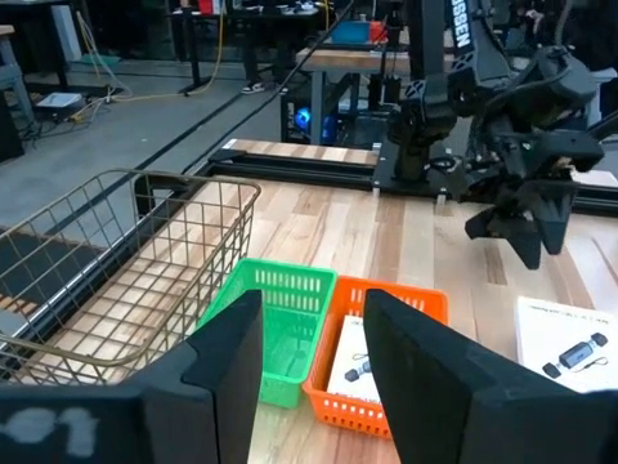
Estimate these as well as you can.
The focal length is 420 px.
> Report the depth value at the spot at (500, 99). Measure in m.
about 0.522 m
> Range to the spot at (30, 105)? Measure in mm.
about 3418 mm
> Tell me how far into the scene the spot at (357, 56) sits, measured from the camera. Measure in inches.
about 82.6 in
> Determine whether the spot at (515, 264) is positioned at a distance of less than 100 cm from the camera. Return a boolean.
true
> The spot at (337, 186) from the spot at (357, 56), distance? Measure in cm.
about 154.8 cm
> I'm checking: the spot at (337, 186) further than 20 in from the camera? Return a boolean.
true
